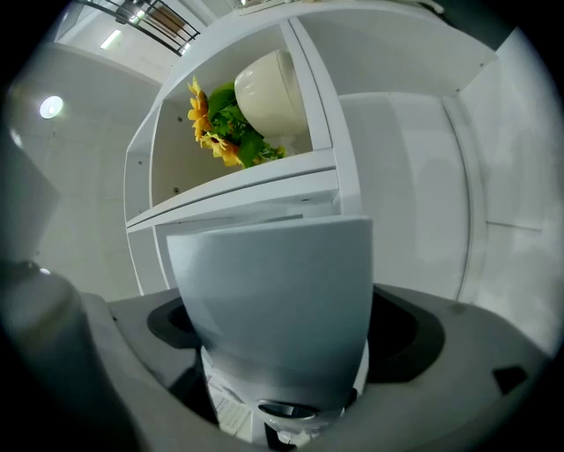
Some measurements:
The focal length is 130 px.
Could you figure out which of point <291, 177> and point <211, 222> is farther away? -> Point <211, 222>.
Straight-line distance, point <291, 177> to point <320, 108>? (in centimeters) -> Approximately 6.7 cm.
What's the distance from my viewpoint to point <361, 111>? (in centimeters) -> Approximately 27.9 cm.
What's the z-distance of point <336, 122> from the camera? (in centimeters) -> Approximately 8.9 cm.
closer to camera: point <320, 108> or point <234, 101>? -> Point <320, 108>.
What distance is there between point <361, 111> and point <234, 101>? (in centimeters) -> Approximately 35.0 cm.
